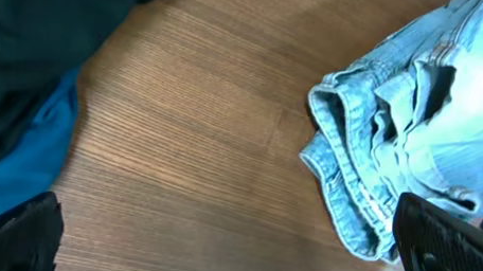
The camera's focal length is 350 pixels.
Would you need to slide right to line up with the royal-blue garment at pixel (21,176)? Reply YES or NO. NO
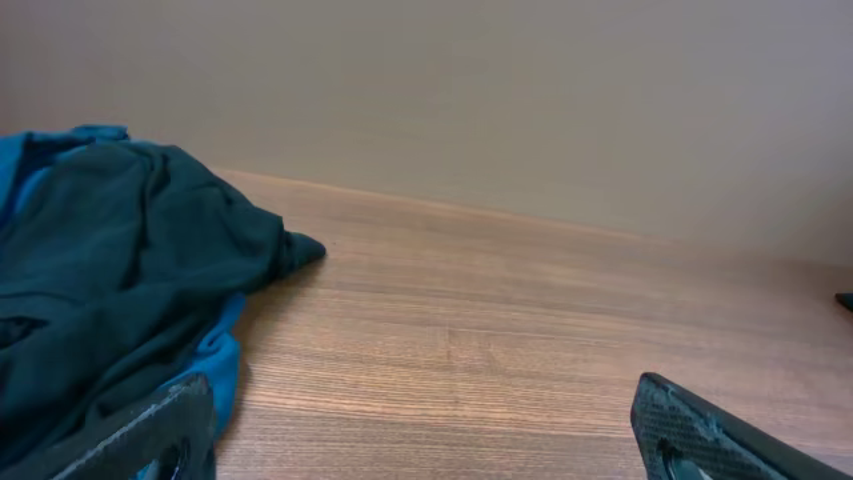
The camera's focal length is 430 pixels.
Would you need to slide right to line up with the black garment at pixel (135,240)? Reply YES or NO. NO
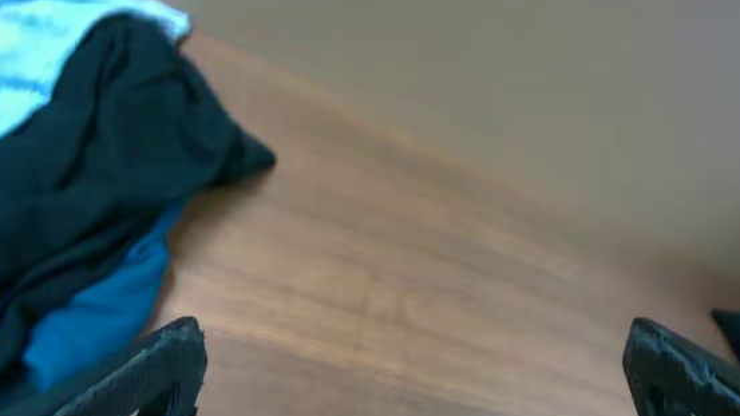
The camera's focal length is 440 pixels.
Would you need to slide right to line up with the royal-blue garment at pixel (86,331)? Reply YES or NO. NO
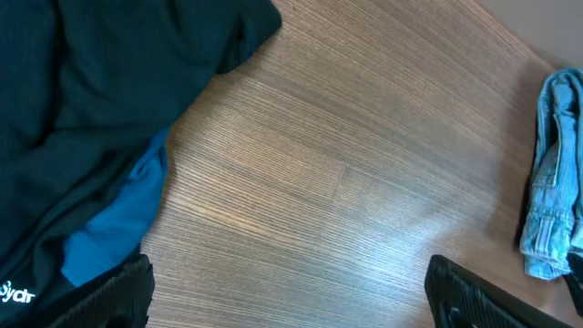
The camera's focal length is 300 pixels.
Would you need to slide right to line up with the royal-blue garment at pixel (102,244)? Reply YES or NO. NO
